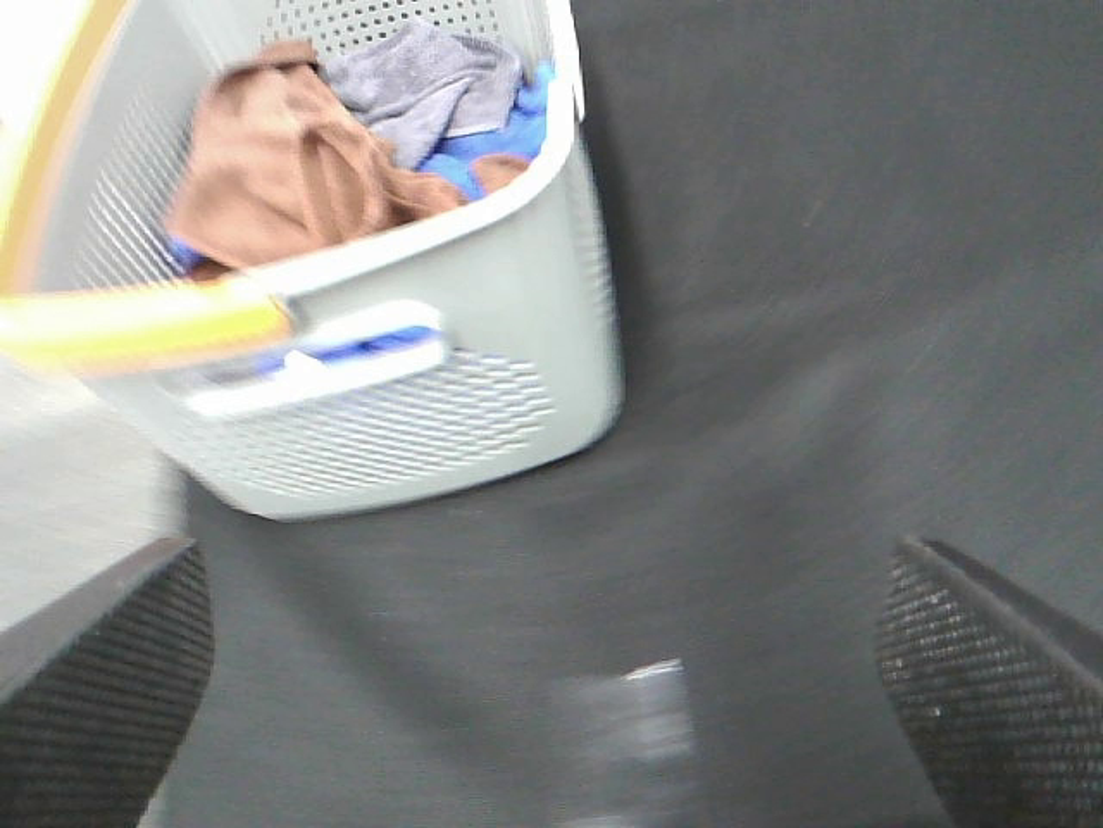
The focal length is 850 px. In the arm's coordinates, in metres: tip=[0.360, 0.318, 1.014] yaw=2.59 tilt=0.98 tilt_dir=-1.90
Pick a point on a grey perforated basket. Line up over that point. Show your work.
Grey perforated basket: at (500, 345)
Spot straight below the gripper: (740, 821)
Gap right in the image ≈ -0.070 m
Gap up in the image ≈ 0.169 m
Image right, in the arm's axes = (cos(yaw), sin(yaw)) = (cos(2.59), sin(2.59)) = (-0.852, 0.524)
Image up, in the arm's axes = (-sin(yaw), cos(yaw)) = (-0.524, -0.852)
Move = gap right × image right + gap up × image up = -0.070 × (-0.852, 0.524) + 0.169 × (-0.524, -0.852) = (-0.029, -0.181) m
Target = tip + move = (0.360, 0.318) + (-0.029, -0.181) = (0.331, 0.137) m
Length of the move = √((-0.029)² + (-0.181)²) = 0.183 m
Already lined up (within 0.02 m)? 0.183 ≥ 0.02, so no
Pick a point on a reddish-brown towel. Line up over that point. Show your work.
Reddish-brown towel: at (285, 164)
Spot straight below the gripper: (740, 821)
Gap right in the image ≈ -0.204 m
Gap up in the image ≈ 0.322 m
Image right, in the arm's axes = (cos(yaw), sin(yaw)) = (cos(2.59), sin(2.59)) = (-0.852, 0.524)
Image up, in the arm's axes = (-sin(yaw), cos(yaw)) = (-0.524, -0.852)
Move = gap right × image right + gap up × image up = -0.204 × (-0.852, 0.524) + 0.322 × (-0.524, -0.852) = (0.005, -0.381) m
Target = tip + move = (0.360, 0.318) + (0.005, -0.381) = (0.365, -0.063) m
Length of the move = √(0.005² + (-0.381)²) = 0.381 m
Already lined up (within 0.02 m)? 0.381 ≥ 0.02, so no
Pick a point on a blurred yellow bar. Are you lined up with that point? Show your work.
Blurred yellow bar: at (138, 328)
Spot straight below the gripper: (740, 821)
Gap right in the image ≈ -0.182 m
Gap up in the image ≈ 0.146 m
Image right, in the arm's axes = (cos(yaw), sin(yaw)) = (cos(2.59), sin(2.59)) = (-0.852, 0.524)
Image up, in the arm's axes = (-sin(yaw), cos(yaw)) = (-0.524, -0.852)
Move = gap right × image right + gap up × image up = -0.182 × (-0.852, 0.524) + 0.146 × (-0.524, -0.852) = (0.079, -0.220) m
Target = tip + move = (0.360, 0.318) + (0.079, -0.220) = (0.439, 0.098) m
Length of the move = √(0.079² + (-0.220)²) = 0.234 m
Lined up (within 0.02 m)? 0.234 ≥ 0.02, so no
